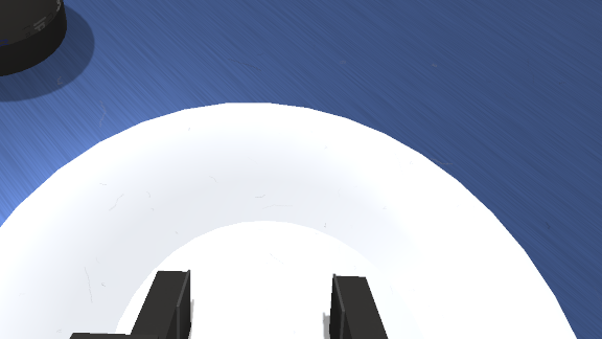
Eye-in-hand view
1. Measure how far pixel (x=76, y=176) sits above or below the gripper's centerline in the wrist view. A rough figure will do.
On the wrist cam picture, pixel (x=76, y=176) is away from where the fingers aim, vertically, by 31 mm up.
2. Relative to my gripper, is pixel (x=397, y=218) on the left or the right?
From the hand's current position, pixel (x=397, y=218) is to the right.
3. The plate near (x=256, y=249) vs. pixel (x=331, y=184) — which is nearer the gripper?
Checking the plate near (x=256, y=249) against pixel (x=331, y=184), the one nearer my gripper is the plate near (x=256, y=249).
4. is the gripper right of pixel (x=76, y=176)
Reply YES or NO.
YES
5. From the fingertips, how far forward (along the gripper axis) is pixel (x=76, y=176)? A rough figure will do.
The along-axis distance from the fingertips to pixel (x=76, y=176) works out to 16 mm.
